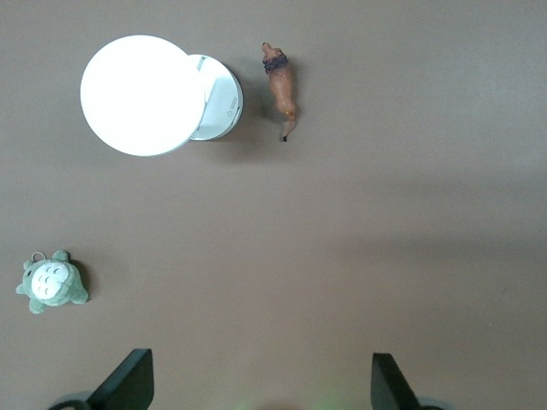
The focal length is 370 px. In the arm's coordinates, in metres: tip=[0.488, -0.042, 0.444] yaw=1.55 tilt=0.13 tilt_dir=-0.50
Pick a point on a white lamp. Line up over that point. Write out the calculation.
White lamp: at (152, 98)
Spot straight below the gripper: (296, 215)
Error right in the image: about -0.128 m
Error up in the image: about 0.151 m
Image right, in the arm's axes = (cos(yaw), sin(yaw)) = (cos(1.55), sin(1.55)) = (0.021, 1.000)
Image up, in the arm's axes = (-sin(yaw), cos(yaw)) = (-1.000, 0.021)
Move = error right * image right + error up * image up = -0.128 * (0.021, 1.000) + 0.151 * (-1.000, 0.021) = (-0.154, -0.125) m
Target = tip + move = (0.488, -0.042) + (-0.154, -0.125) = (0.334, -0.167) m
Length of the move = sqrt((-0.154)^2 + (-0.125)^2) = 0.198 m
Lined up already (within 0.02 m)? 0.198 >= 0.02, so no
